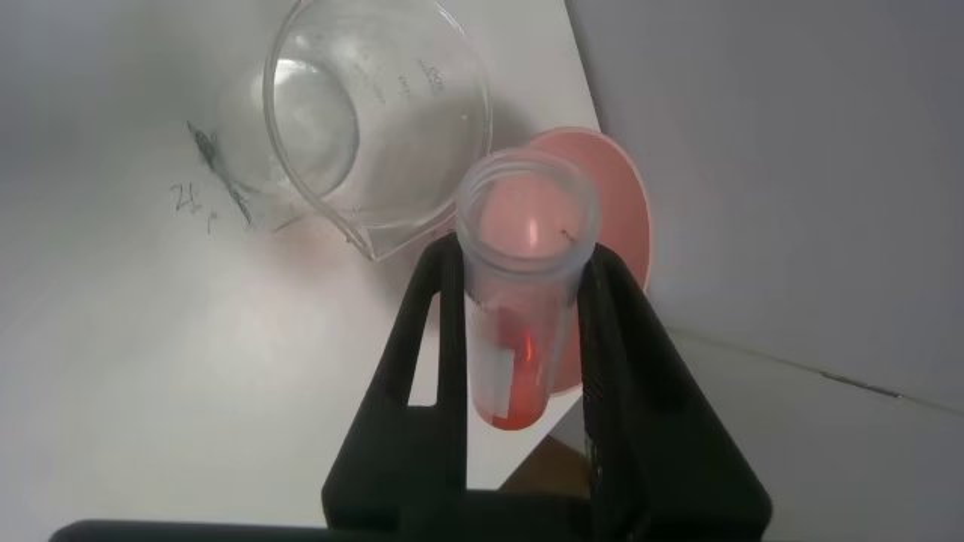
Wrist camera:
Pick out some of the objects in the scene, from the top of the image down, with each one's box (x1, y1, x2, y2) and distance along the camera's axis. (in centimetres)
clear glass beaker: [262, 0, 491, 259]; 26.1 cm
pink bowl: [529, 128, 652, 394]; 31.1 cm

